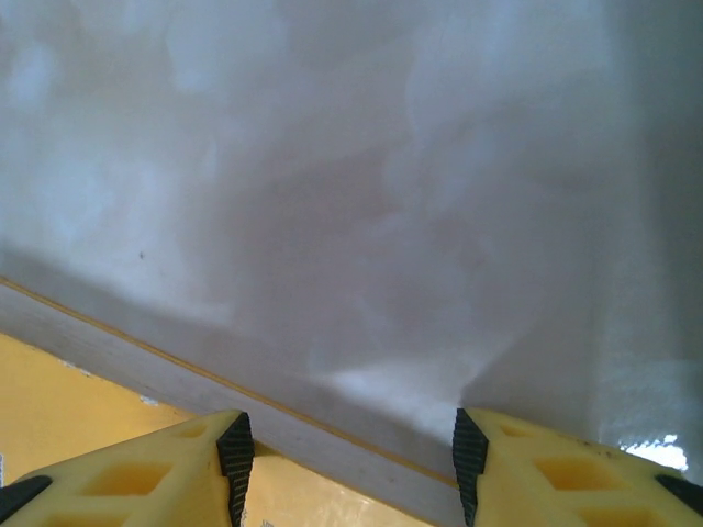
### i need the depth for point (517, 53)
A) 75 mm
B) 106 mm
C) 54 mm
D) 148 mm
A

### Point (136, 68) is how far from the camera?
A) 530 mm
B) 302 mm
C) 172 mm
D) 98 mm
D

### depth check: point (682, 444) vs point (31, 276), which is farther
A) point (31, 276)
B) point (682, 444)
A

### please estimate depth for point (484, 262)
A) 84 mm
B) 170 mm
A

